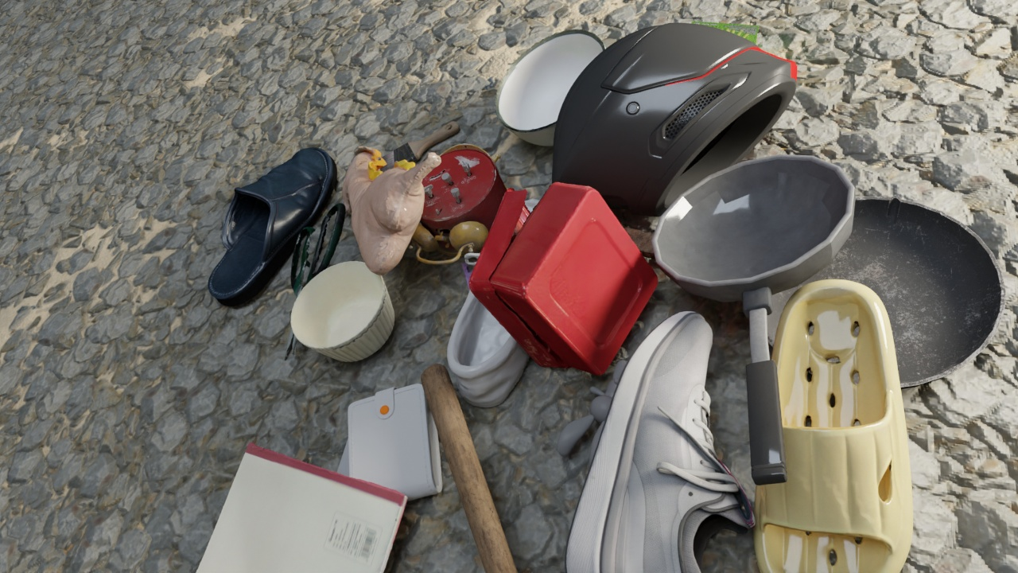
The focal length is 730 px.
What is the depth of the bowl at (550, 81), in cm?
90.3
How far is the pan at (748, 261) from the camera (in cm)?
60.0
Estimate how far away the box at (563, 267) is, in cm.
68.9
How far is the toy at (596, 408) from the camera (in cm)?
67.8
